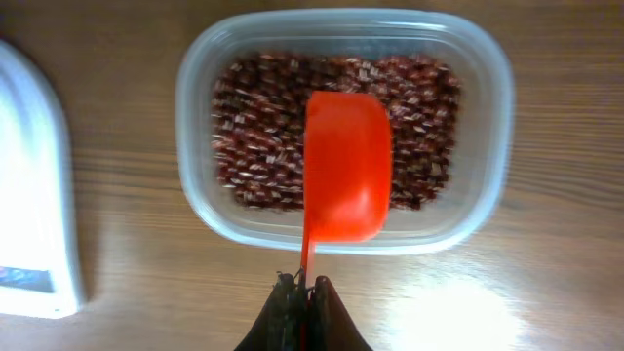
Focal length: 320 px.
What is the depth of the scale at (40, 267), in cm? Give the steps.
Actual size ≈ 19.3 cm
Edges: (41, 75), (41, 316)
Size in the image = 316 − 75 = 241 px
Distance = focal length × actual size / size in the image = 320 × 19.3 / 241 = 25.6 cm
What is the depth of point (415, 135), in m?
0.182
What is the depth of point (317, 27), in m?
0.151
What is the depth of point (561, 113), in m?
0.213
